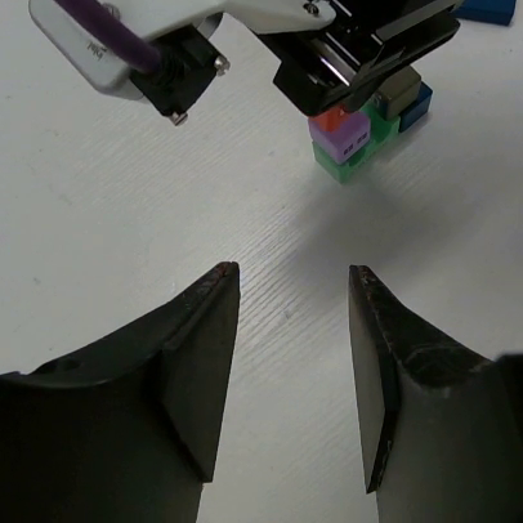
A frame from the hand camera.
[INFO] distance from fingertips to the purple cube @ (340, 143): 7 in
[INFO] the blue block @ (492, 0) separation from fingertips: 13 in
